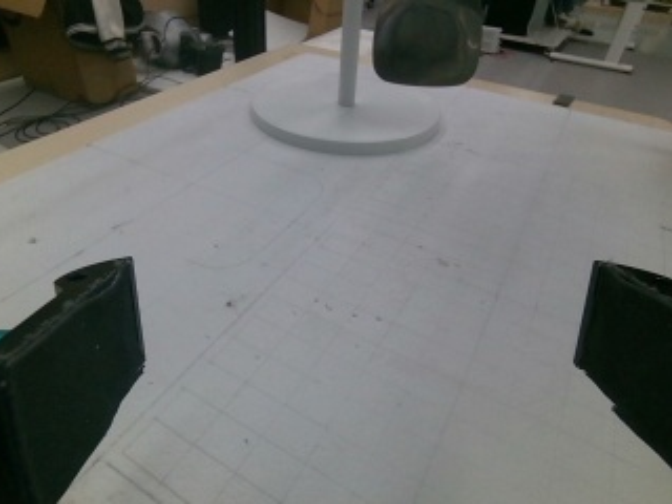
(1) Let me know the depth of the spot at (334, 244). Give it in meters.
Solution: From where the picture was taken, the spot at (334, 244) is about 0.32 meters away.
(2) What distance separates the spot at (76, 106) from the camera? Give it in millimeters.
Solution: Measured from the camera, the spot at (76, 106) is 2050 millimeters away.
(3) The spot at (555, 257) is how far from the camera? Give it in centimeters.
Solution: Relative to the camera, the spot at (555, 257) sits at a depth of 33 centimeters.
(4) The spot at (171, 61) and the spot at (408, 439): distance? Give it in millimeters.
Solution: The segment joining the spot at (171, 61) and the spot at (408, 439) has a length of 2576 millimeters.
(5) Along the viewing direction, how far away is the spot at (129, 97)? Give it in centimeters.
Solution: The distance from the camera to the spot at (129, 97) is 212 centimeters.
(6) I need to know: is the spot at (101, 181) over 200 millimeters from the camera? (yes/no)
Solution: yes
